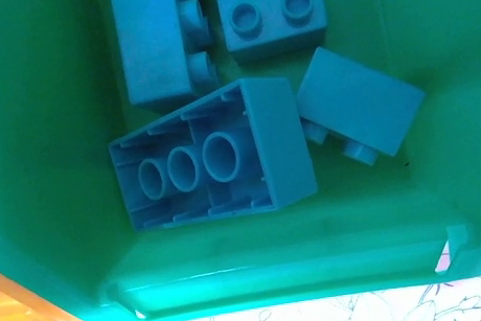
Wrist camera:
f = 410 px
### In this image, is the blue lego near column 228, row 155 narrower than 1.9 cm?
No.

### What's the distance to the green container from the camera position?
Roughly 9.8 cm.

